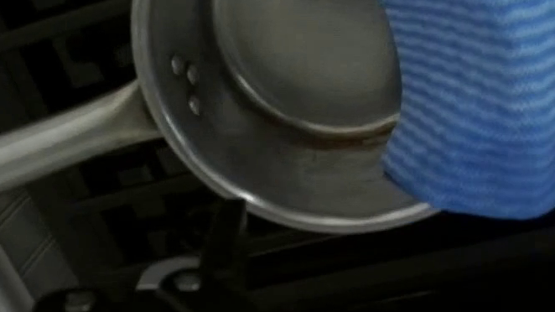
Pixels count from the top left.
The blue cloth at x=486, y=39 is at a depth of 0.202 m.
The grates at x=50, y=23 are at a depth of 0.315 m.
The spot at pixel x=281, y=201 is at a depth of 0.263 m.
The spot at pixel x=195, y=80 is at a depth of 0.273 m.
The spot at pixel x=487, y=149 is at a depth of 0.219 m.
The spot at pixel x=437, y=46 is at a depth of 0.221 m.
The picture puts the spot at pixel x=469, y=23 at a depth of 0.205 m.
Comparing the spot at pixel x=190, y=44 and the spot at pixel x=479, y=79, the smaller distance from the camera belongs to the spot at pixel x=479, y=79.
